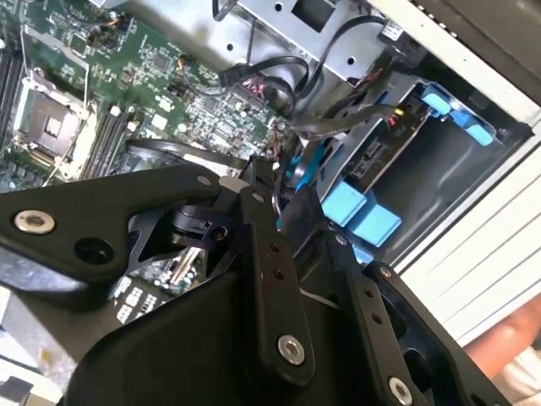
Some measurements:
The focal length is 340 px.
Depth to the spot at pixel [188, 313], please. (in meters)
Roughly 0.069 m from the viewpoint.
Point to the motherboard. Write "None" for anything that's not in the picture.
[170, 94]
